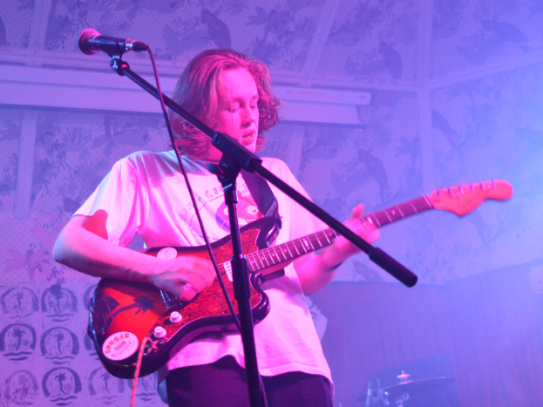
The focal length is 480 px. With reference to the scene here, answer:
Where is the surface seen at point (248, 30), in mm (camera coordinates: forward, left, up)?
(3130, 147, 1123)

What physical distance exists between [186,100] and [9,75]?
5.14ft

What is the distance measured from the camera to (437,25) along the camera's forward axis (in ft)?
11.4

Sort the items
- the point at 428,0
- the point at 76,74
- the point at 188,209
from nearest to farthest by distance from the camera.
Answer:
the point at 188,209 < the point at 76,74 < the point at 428,0

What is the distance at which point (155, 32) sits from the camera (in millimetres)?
2954

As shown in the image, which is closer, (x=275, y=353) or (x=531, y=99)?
(x=275, y=353)

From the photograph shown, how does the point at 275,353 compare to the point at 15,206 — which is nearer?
the point at 275,353

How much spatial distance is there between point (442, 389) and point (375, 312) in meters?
0.68

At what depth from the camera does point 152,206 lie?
148 cm

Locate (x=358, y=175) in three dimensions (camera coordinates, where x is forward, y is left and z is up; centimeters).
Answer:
(364, -65, 21)

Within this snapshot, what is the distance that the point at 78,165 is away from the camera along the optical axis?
305 cm

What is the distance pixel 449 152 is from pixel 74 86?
8.68 ft

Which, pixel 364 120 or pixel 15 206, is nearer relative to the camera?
pixel 15 206

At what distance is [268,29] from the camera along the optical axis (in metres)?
3.16

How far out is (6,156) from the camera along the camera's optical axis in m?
2.90

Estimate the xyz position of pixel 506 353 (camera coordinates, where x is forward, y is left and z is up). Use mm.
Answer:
(3523, -1707, -1088)

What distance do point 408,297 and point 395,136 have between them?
1.24 m

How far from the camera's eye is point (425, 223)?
380cm

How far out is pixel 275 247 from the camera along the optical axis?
144cm

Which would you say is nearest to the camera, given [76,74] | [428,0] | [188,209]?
[188,209]

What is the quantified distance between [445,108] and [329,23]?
1.12 m

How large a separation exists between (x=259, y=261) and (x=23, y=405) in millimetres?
2066

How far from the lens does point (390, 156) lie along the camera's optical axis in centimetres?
366
